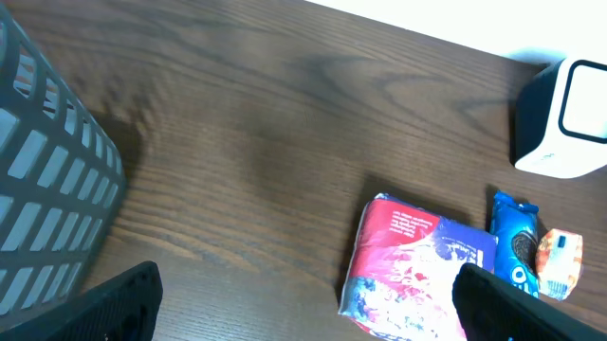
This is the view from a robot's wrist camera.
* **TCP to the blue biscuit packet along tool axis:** 21.0 cm
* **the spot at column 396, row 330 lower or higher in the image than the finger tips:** Lower
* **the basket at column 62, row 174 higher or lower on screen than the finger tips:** Higher
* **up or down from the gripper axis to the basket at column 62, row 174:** Down
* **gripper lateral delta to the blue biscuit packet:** 23.1 cm to the right
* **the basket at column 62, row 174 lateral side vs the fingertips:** Left
